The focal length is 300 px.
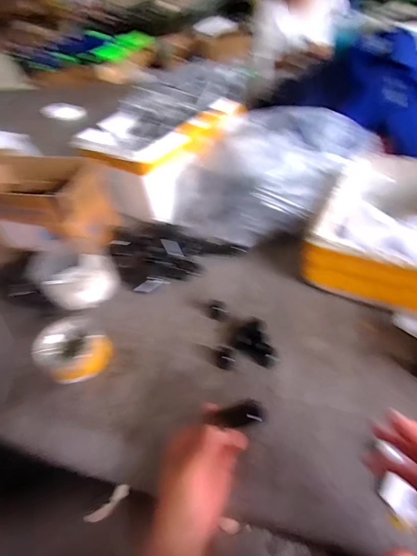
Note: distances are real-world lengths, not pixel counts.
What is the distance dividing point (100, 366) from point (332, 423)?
32.8 centimetres

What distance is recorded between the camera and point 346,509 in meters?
0.317

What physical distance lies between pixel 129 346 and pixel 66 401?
112mm

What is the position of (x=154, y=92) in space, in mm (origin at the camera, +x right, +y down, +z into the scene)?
(-127, -432, 700)

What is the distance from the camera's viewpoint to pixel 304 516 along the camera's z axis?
0.321 metres

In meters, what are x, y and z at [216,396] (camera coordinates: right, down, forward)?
(0.012, 0.162, 0.412)

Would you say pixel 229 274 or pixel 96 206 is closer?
pixel 229 274

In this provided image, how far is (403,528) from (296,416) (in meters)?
0.137

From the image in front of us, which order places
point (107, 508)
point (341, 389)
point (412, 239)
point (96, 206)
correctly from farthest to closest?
point (107, 508)
point (96, 206)
point (412, 239)
point (341, 389)

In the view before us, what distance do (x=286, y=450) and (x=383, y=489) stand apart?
10.2 cm

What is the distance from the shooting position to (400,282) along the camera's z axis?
402mm

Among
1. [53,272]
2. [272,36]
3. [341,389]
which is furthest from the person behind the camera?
[272,36]

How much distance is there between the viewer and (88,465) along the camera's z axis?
0.373 m

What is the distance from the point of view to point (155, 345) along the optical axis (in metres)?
0.472

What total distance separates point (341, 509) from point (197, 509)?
155 millimetres

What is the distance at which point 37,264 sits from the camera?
533 millimetres

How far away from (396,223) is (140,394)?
1.578 feet

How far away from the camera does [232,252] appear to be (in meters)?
0.581

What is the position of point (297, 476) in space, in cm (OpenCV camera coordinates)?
(10.2, 22.8, 34.5)

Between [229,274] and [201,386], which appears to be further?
[229,274]

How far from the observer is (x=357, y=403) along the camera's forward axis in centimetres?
37.4

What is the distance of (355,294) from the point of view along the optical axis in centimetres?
45.8

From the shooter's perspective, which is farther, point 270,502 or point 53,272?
point 53,272
